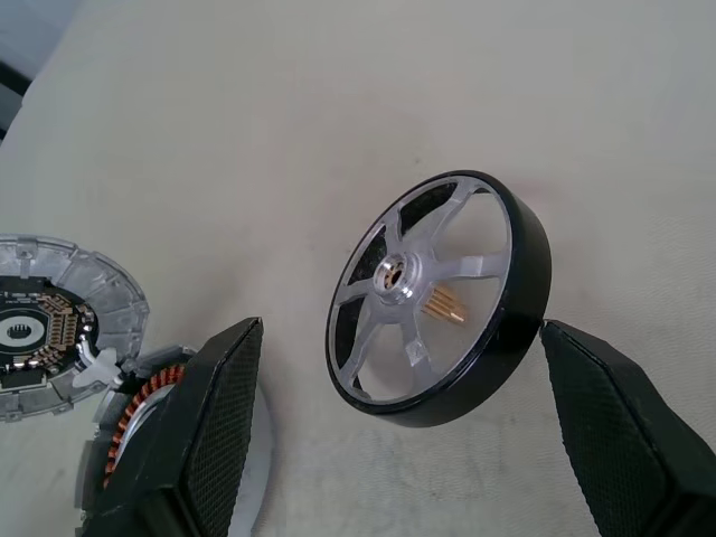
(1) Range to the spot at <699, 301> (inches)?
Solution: 4.6 inches
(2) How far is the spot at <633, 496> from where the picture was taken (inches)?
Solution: 2.7 inches
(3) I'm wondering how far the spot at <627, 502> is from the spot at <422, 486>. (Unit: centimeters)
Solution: 8.4 centimeters
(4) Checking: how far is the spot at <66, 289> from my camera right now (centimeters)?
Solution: 16.9 centimeters
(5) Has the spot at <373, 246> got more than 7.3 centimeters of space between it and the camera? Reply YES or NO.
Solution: YES
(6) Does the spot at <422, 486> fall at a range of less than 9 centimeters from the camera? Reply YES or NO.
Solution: NO
